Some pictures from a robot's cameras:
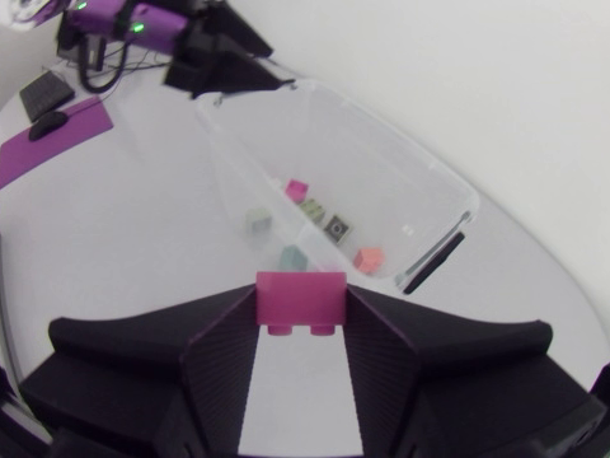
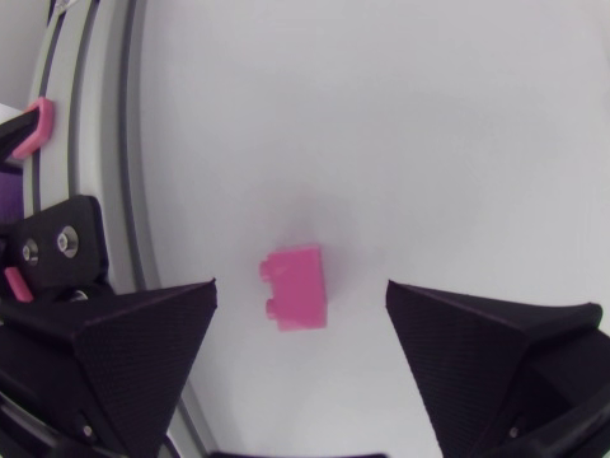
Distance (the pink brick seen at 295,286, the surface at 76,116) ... 14 centimetres
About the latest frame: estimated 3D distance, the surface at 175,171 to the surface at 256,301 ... 8 centimetres
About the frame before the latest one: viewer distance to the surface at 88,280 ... 31 centimetres
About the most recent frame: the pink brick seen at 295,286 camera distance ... 11 centimetres
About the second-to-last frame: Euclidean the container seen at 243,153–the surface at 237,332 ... 19 centimetres
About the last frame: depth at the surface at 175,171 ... 14 centimetres
